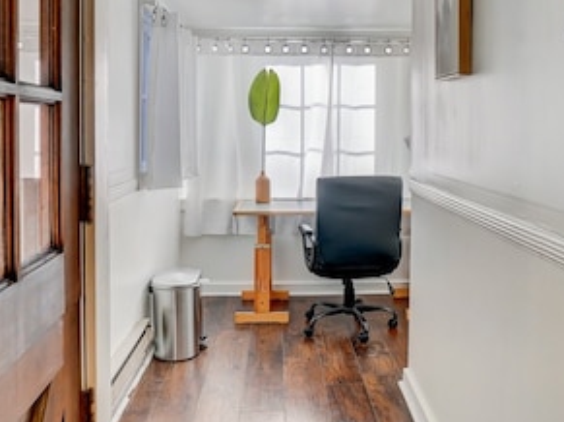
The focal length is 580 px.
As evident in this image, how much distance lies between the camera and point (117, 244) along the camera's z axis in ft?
9.78

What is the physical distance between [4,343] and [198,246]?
3.80 metres

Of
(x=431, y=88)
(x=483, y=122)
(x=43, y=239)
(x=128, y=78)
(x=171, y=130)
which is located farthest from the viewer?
(x=171, y=130)

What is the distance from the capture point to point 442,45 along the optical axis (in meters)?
2.06

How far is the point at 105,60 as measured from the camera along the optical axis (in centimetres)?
135

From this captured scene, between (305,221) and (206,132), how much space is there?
1.04 meters

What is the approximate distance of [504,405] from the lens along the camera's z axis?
1.65 m

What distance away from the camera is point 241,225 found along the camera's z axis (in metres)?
4.61

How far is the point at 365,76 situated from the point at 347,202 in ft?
4.35

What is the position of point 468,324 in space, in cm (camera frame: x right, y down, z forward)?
(64, 38, 198)

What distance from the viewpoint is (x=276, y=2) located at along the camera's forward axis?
11.3ft

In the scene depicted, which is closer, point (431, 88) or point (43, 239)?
point (43, 239)

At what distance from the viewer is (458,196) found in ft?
6.67

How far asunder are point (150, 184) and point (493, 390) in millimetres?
2331

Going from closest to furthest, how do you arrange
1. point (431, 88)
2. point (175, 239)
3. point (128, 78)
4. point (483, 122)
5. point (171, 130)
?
point (483, 122) < point (431, 88) < point (128, 78) < point (171, 130) < point (175, 239)

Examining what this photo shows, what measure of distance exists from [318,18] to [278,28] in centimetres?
48

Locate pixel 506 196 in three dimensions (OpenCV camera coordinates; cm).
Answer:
(63, -4, 158)

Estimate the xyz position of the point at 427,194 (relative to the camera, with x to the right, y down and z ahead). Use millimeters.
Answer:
(643, -77, 2495)

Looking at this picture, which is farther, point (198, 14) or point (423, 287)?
point (198, 14)

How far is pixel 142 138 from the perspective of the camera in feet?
11.0

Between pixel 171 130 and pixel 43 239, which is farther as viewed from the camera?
pixel 171 130

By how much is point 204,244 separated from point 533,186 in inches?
140

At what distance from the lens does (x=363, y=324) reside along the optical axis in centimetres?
385
